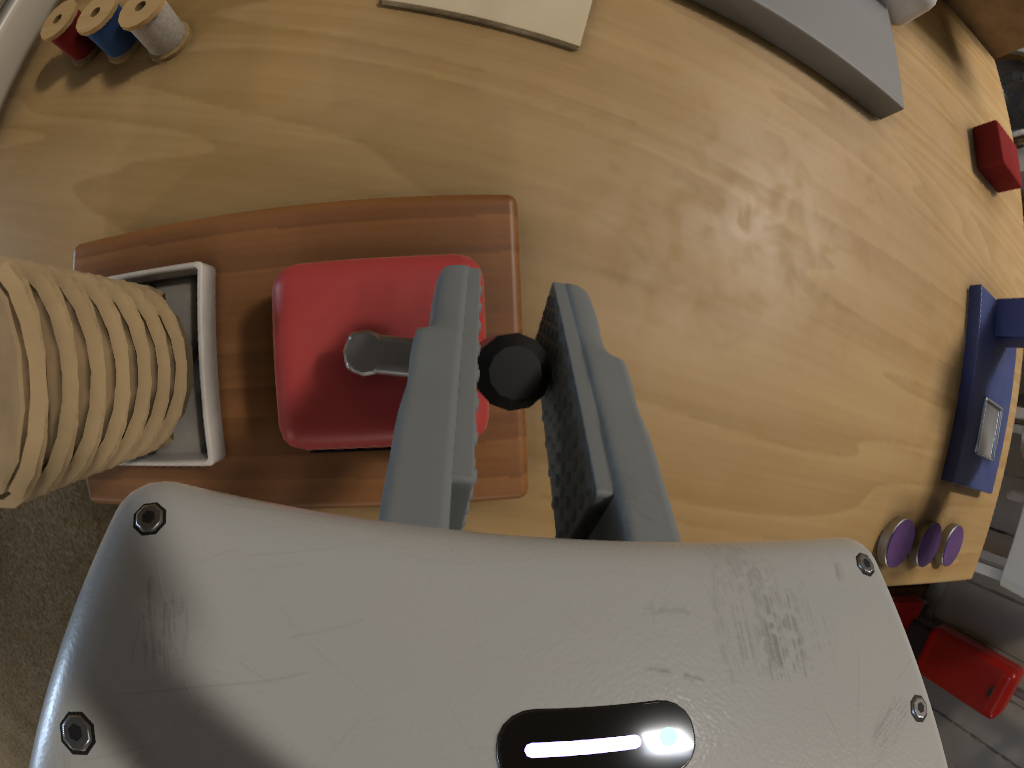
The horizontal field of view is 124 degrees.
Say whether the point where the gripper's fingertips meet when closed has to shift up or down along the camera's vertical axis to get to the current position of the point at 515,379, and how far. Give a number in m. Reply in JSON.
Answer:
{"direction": "down", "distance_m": 0.030}

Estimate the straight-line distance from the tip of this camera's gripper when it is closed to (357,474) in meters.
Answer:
0.113

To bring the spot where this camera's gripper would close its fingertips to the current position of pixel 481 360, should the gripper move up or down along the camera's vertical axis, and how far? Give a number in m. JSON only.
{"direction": "down", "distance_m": 0.026}

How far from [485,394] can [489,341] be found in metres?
0.013

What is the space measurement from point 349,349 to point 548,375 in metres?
0.065

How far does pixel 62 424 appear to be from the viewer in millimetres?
92

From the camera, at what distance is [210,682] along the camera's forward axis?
0.029 m

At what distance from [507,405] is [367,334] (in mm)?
56

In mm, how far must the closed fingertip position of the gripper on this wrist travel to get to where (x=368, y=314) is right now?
50

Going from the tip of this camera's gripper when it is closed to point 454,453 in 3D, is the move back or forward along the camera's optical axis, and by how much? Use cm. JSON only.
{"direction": "back", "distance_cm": 7.0}

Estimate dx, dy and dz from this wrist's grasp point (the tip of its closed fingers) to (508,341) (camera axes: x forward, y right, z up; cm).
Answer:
(-3.8, 0.1, -2.2)

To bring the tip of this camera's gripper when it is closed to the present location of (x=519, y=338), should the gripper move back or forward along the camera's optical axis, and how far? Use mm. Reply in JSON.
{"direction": "back", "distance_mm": 37}

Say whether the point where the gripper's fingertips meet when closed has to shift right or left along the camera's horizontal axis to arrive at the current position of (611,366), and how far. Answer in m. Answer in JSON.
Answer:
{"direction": "right", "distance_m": 0.023}

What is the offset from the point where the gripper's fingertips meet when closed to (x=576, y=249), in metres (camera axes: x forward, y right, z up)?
(0.094, 0.035, 0.038)

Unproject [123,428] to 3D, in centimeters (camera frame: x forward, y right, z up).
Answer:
(12.4, -13.4, -1.5)

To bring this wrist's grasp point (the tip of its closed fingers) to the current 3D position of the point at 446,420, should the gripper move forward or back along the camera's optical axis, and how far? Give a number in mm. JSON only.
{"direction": "back", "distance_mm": 66}

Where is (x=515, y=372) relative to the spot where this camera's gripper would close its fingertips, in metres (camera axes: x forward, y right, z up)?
(-0.038, 0.002, -0.029)

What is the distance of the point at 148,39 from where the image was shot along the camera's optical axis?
0.164 meters

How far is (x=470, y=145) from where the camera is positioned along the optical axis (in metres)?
0.224

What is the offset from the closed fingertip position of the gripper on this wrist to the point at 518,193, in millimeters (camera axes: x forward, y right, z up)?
(87, 5, 67)
